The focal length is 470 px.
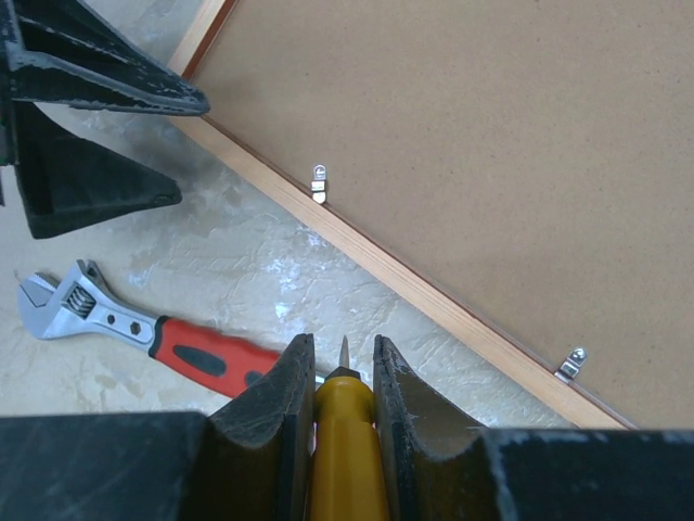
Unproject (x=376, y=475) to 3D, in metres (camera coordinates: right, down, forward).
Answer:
(0.006, 0.042, 0.091)

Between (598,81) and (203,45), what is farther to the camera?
(203,45)

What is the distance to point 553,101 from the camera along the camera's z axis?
0.243 m

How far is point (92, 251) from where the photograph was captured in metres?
0.340

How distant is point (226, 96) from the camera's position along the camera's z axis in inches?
11.86

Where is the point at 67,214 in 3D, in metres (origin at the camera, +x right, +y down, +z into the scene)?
(-0.147, -0.024, 0.249)

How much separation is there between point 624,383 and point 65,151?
32.3cm

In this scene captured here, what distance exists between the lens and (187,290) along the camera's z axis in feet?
1.037

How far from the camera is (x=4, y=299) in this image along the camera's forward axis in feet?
1.200

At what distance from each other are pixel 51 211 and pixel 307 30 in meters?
0.176

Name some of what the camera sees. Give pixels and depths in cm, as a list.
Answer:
- yellow-handled screwdriver [349, 445]: 9.6 cm

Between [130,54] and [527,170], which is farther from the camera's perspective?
[527,170]

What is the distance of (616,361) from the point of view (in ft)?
0.773

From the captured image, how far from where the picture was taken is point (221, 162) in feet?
1.018

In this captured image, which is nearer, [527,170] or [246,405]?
[246,405]

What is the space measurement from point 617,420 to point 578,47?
0.191 meters

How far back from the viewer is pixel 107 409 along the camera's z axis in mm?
334

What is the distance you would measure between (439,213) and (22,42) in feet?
0.653
